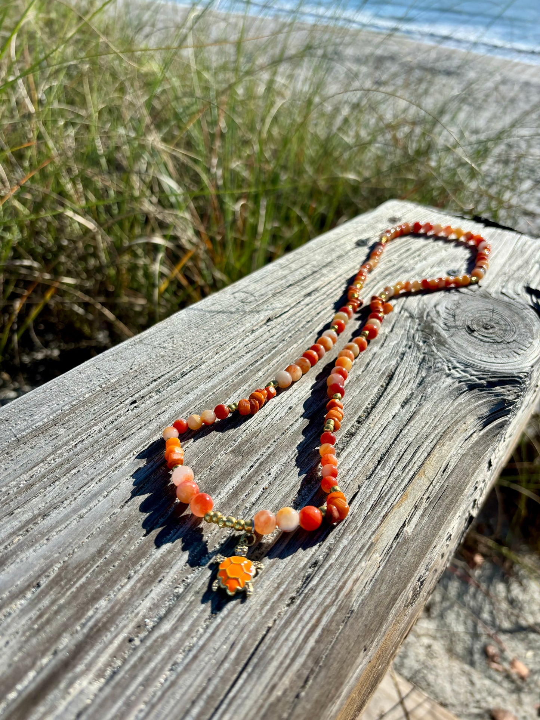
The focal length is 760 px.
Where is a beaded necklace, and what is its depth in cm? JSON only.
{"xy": [333, 418], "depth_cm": 23.7}
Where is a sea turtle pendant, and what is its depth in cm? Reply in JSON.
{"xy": [236, 571], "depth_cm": 19.3}
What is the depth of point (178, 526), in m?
0.206
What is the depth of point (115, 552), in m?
0.198
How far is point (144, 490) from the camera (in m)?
0.214
